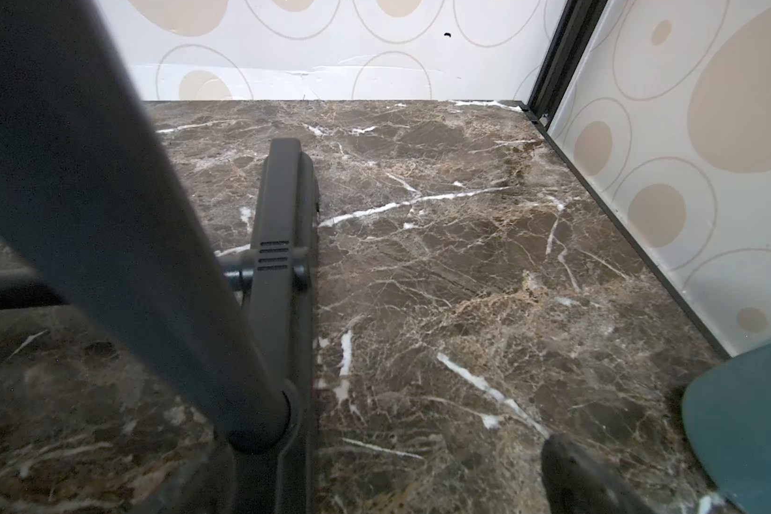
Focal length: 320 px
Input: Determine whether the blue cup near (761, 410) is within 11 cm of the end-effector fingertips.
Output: nope
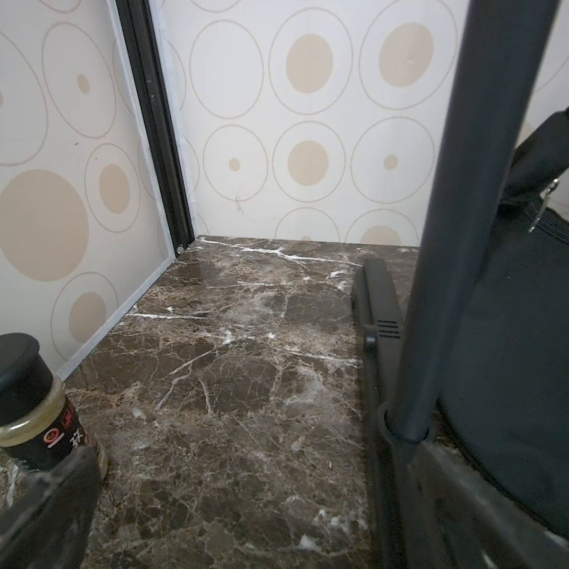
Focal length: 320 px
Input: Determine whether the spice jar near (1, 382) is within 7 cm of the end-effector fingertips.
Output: nope
